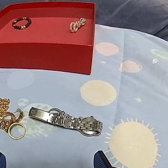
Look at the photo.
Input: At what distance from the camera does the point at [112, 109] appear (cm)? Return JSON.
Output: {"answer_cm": 20.3}
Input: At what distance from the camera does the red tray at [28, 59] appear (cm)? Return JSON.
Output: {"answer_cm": 23.5}
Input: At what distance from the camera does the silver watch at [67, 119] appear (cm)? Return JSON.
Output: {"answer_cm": 18.2}
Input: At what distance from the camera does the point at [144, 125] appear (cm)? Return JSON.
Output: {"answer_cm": 18.8}
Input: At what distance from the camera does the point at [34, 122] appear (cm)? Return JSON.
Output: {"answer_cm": 18.1}
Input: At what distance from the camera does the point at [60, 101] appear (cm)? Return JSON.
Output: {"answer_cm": 20.6}
